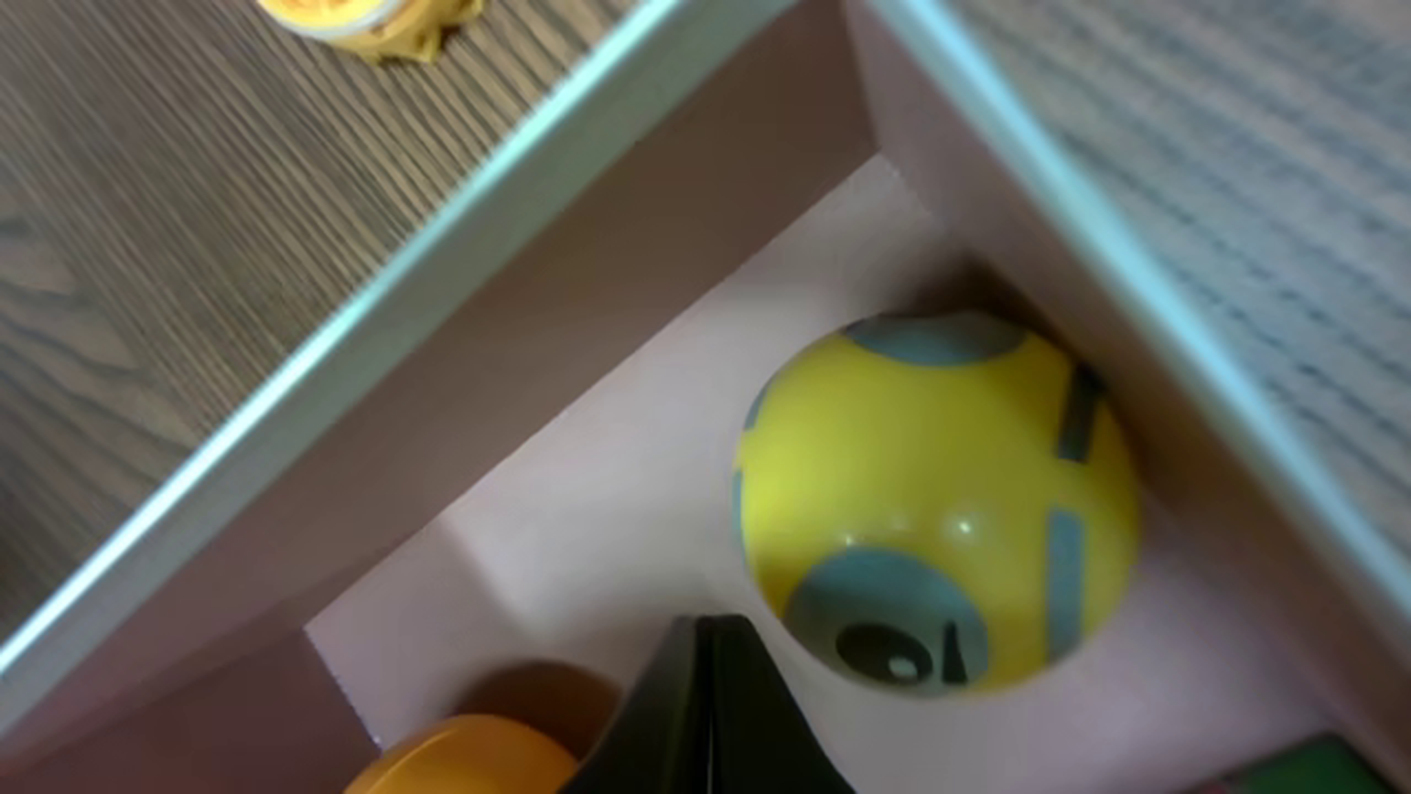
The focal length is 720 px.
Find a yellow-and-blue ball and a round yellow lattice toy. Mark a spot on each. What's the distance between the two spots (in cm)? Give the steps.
Yellow-and-blue ball: pixel (938, 477), depth: about 8.6 cm
Round yellow lattice toy: pixel (393, 34), depth: about 14.9 cm
Offset in the image plane: about 12.6 cm
Depth offset = 14.9 - 8.6 = 6.3 cm
Distance = sqrt(offset in the image plane^2 + depth offset^2) = sqrt(12.6^2 + 6.3^2) = 14.1 cm
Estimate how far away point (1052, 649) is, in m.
0.089
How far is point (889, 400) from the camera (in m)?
0.091
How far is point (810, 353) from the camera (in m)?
0.105
